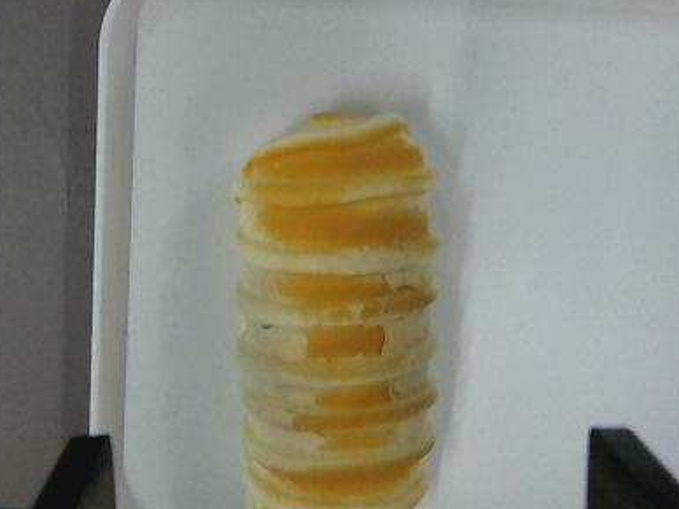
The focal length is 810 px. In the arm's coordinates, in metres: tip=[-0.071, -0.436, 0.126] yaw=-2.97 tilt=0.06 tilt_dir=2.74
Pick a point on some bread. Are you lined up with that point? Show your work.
Bread: at (338, 242)
Where the gripper would land: (310, 313)
Offset right in the image ≈ 0.009 m
Offset up in the image ≈ 0.022 m
Image right, in the arm's axes = (cos(yaw), sin(yaw)) = (cos(-2.97), sin(-2.97)) = (-0.985, -0.171)
Image up, in the arm's axes = (-sin(yaw), cos(yaw)) = (0.171, -0.985)
Move = offset right × image right + offset up × image up = 0.009 × (-0.985, -0.171) + 0.022 × (0.171, -0.985) = (-0.005, -0.023) m
Target = tip + move = (-0.071, -0.436) + (-0.005, -0.023) = (-0.076, -0.459) m
Distance to move = √((-0.005)² + (-0.023)²) = 0.024 m
Lined up (within 0.02 m)? 0.024 ≥ 0.02, so no
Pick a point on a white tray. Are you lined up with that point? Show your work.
White tray: at (629, 133)
Where the gripper would land: (310, 313)
Offset right in the image ≈ 0.117 m
Offset up in the image ≈ 0.050 m
Image right, in the arm's axes = (cos(yaw), sin(yaw)) = (cos(-2.97), sin(-2.97)) = (-0.985, -0.171)
Image up, in the arm's axes = (-sin(yaw), cos(yaw)) = (0.171, -0.985)
Move = offset right × image right + offset up × image up = 0.117 × (-0.985, -0.171) + 0.050 × (0.171, -0.985) = (-0.107, -0.069) m
Target = tip + move = (-0.071, -0.436) + (-0.107, -0.069) = (-0.178, -0.505) m
Distance to move = √((-0.107)² + (-0.069)²) = 0.127 m
Lined up (within 0.02 m)? 0.127 ≥ 0.02, so no
